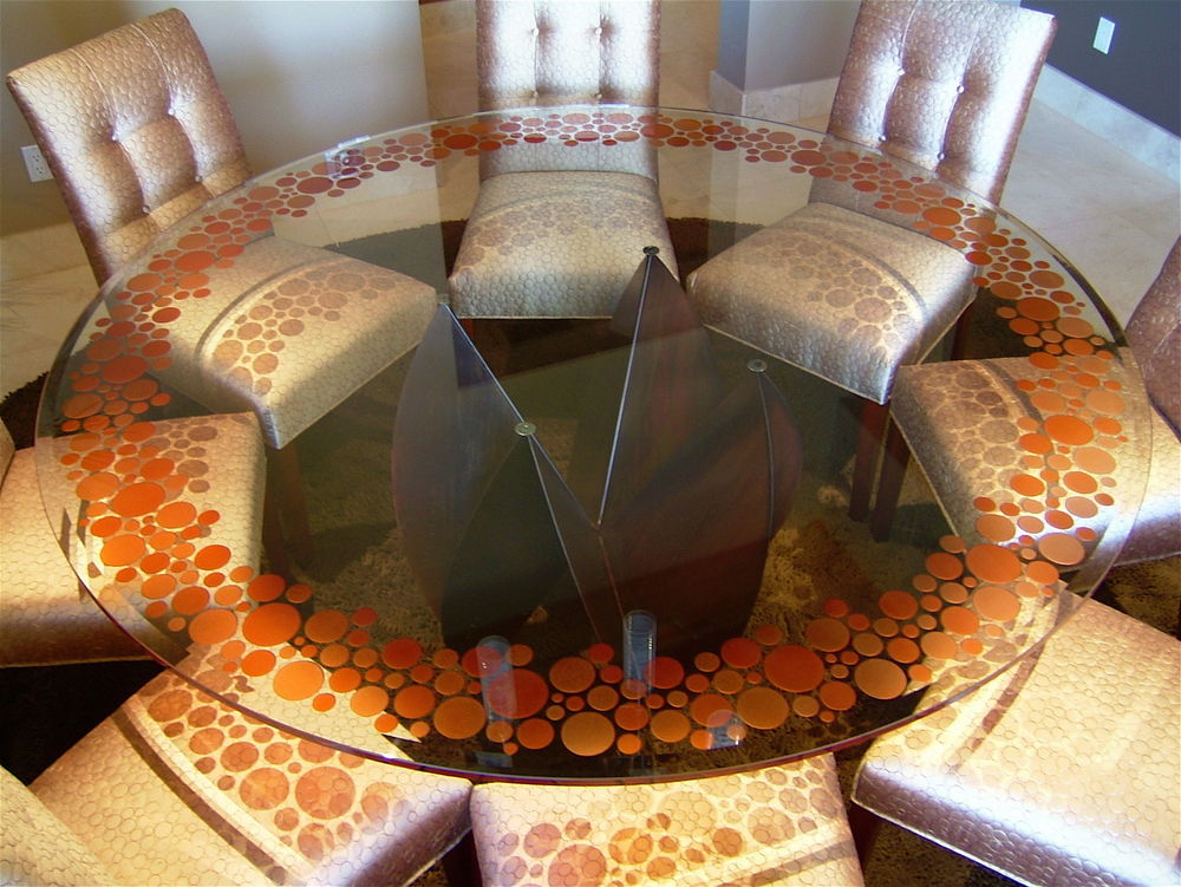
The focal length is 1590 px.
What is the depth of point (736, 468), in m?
2.96
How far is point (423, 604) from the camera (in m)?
2.75
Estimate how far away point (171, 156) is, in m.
3.73
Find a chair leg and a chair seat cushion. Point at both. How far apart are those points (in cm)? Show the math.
Chair leg: at (288, 501), depth ~ 297.6 cm
Chair seat cushion: at (293, 332), depth ~ 333.3 cm
Difference in the image plane ~ 34.7 cm
Depth difference = 333.3 - 297.6 = 35.7 cm
Distance = sqrt(difference in the image plane**2 + depth difference**2) = sqrt(34.7**2 + 35.7**2) = 49.8 cm
